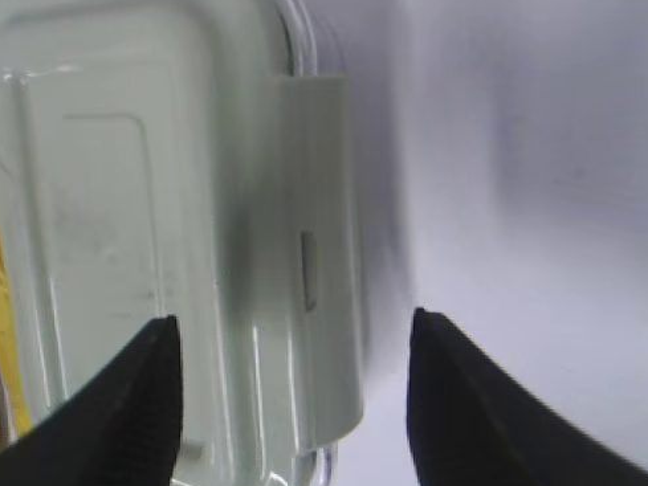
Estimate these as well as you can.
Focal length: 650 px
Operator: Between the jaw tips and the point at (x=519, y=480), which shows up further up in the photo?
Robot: The jaw tips.
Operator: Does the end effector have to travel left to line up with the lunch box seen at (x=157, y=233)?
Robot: Yes.
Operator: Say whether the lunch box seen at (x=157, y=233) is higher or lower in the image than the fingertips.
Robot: Higher.
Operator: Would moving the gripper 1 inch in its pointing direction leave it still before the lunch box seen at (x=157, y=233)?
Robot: Yes.
